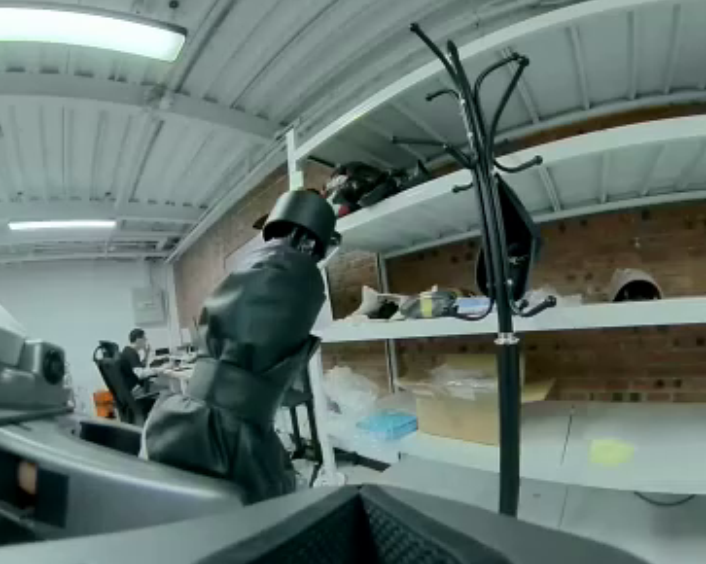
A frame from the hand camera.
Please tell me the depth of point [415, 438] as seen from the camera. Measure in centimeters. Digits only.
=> 92.2
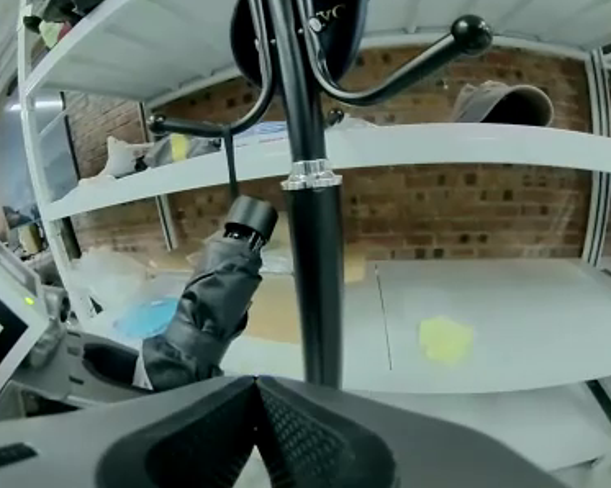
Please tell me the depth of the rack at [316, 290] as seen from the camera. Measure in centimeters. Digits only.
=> 23.3
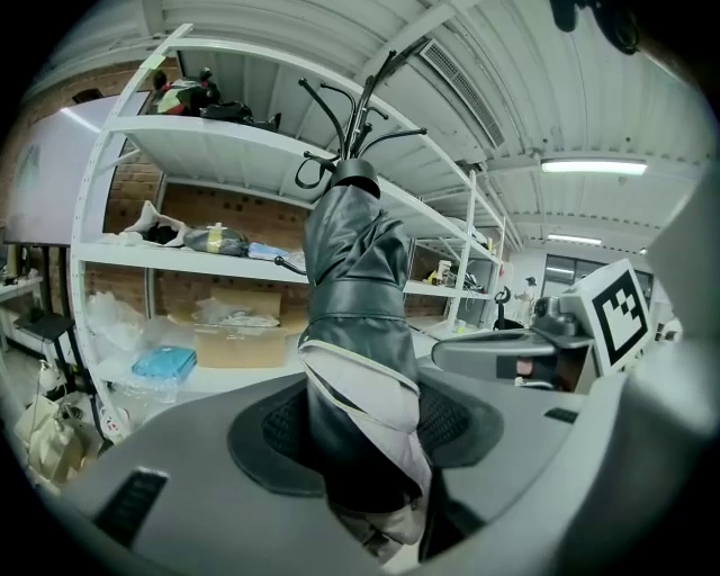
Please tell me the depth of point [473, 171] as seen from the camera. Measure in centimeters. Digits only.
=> 104.5
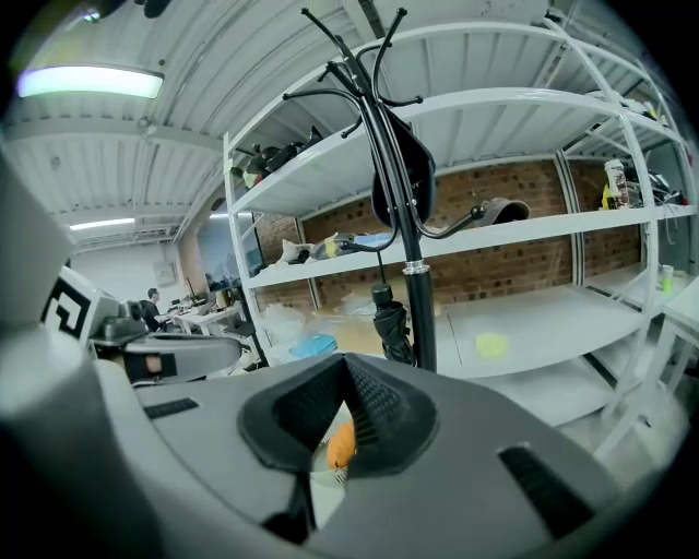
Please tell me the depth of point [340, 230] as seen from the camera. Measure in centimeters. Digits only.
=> 123.3
